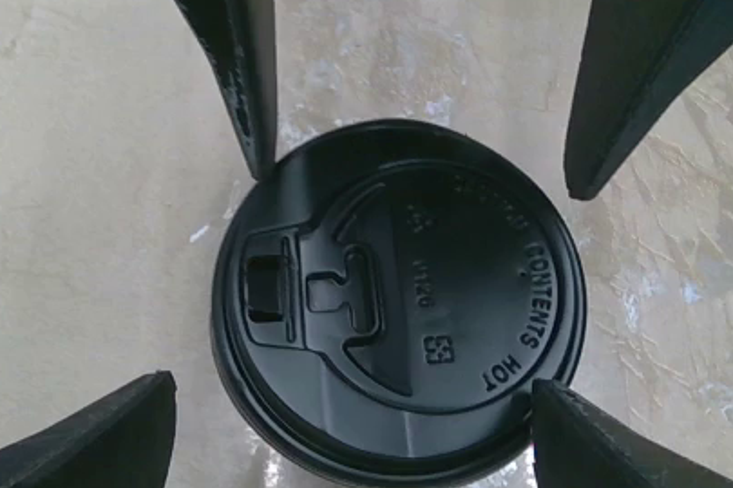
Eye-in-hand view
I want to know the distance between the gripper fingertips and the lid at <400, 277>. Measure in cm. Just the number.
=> 3.0
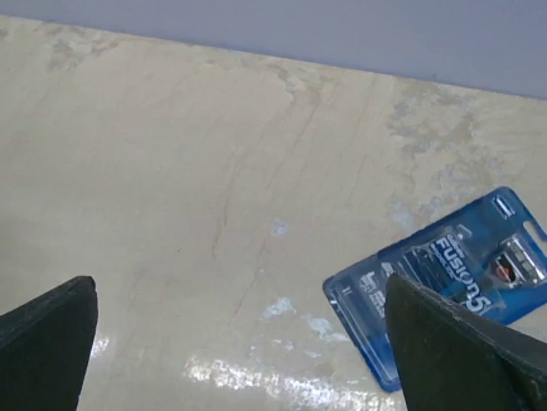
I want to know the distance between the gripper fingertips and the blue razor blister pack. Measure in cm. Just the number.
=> 34.4
